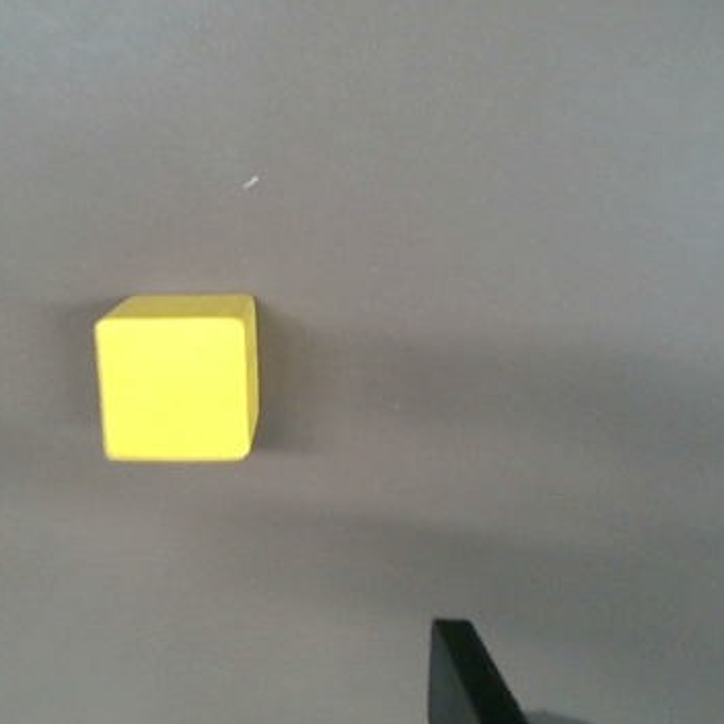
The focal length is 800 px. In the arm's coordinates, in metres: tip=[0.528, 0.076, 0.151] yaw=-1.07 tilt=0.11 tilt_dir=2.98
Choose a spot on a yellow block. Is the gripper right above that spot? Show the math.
Yellow block: pixel (175, 354)
Going straight down, the gripper lands at: (242, 463)
Offset right in the image ≈ -0.021 m
Offset up in the image ≈ 0.037 m
Image right, in the arm's axes = (cos(yaw), sin(yaw)) = (cos(-1.07), sin(-1.07)) = (0.480, -0.877)
Image up, in the arm's axes = (-sin(yaw), cos(yaw)) = (0.877, 0.480)
Move = offset right * image right + offset up * image up = -0.021 * (0.480, -0.877) + 0.037 * (0.877, 0.480) = (0.022, 0.036) m
Goal = tip + move = (0.528, 0.076) + (0.022, 0.036) = (0.550, 0.112) m
Length of the move = sqrt(0.022^2 + 0.036^2) = 0.042 m
Lined up (within 0.02 m)? 0.042 >= 0.02, so no
